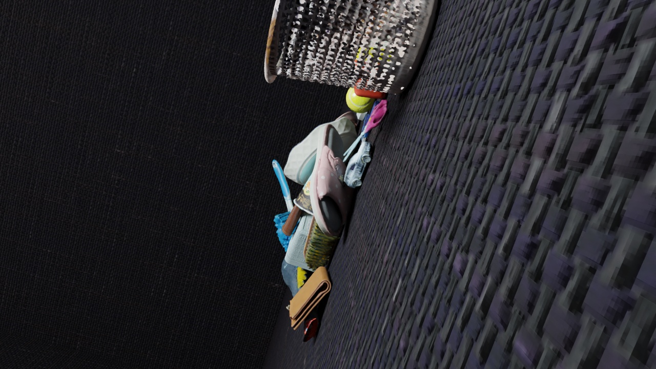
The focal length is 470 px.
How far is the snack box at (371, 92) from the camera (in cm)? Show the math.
Edge pixels: (358, 51), (385, 98)
Actual size parallel to the image plane ≈ 10.1 cm
Size in the image = √((385 - 358)² + (98 - 51)²) = 54 px
Depth = focal length · actual size / size in the image = 470 · 10.1 / 54 = 87.9 cm
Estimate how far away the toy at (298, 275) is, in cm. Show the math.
Edge pixels: (282, 261), (311, 274)
Actual size parallel to the image plane ≈ 9.3 cm
Size in the image = √((311 - 282)² + (274 - 261)²) = 32 px
Depth = focal length · actual size / size in the image = 470 · 9.3 / 32 = 136.6 cm
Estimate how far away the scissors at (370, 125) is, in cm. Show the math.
Edge pixels: (385, 99), (344, 162)
Actual size parallel to the image plane ≈ 13.3 cm
Size in the image = √((385 - 344)² + (162 - 99)²) = 75 px
Depth = focal length · actual size / size in the image = 470 · 13.3 / 75 = 83.3 cm
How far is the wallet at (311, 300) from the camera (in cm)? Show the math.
Edge pixels: (328, 274), (289, 318)
Actual size parallel to the image plane ≈ 11.0 cm
Size in the image = √((328 - 289)² + (318 - 274)²) = 59 px
Depth = focal length · actual size / size in the image = 470 · 11.0 / 59 = 87.6 cm
